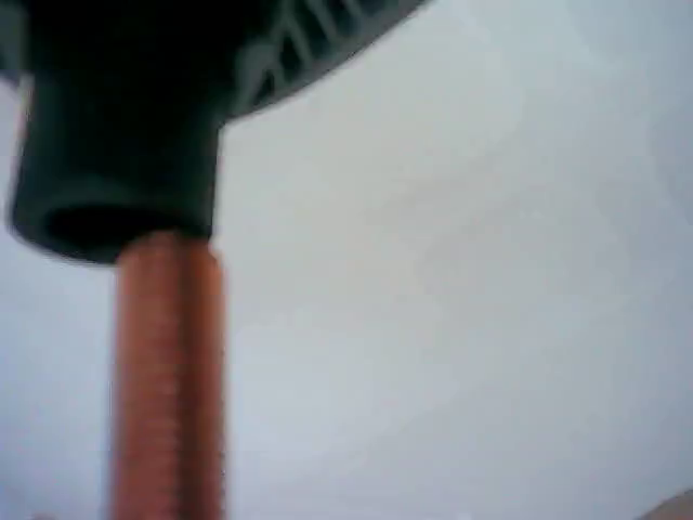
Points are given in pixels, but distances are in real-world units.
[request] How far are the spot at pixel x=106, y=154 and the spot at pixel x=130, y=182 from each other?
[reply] Around 0.4 centimetres, point to point.
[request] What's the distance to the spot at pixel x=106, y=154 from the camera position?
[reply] Around 5.5 centimetres.
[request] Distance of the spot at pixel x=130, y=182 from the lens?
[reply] Depth: 5.5 centimetres.
